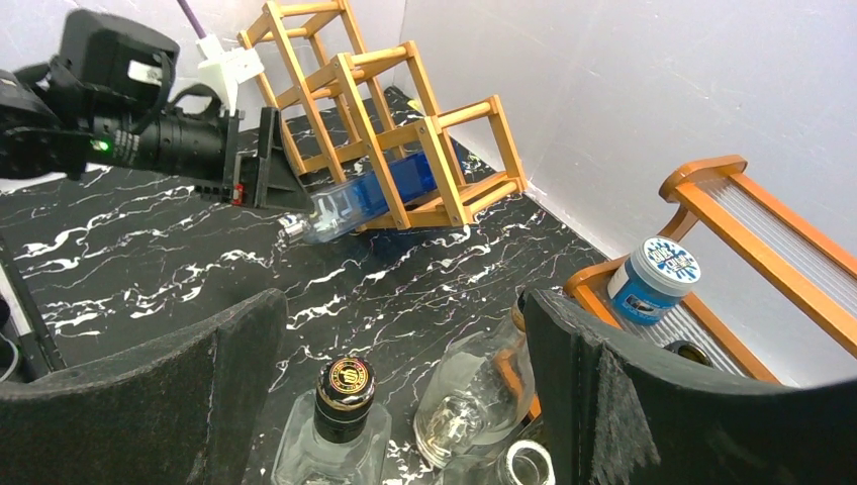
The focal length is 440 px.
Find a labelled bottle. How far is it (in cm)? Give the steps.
Pixel: (477, 398)
Edges: (451, 345), (511, 429)
Apparent span = sqrt((511 - 451)^2 + (429 - 345)^2) = 103 px
Physical span: about 9.0 cm
Depth = focal length * physical span / apparent span = 440 * 9.0 / 103 = 38.4 cm
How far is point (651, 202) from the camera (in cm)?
69.7
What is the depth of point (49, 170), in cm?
32.2
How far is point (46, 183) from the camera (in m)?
0.596
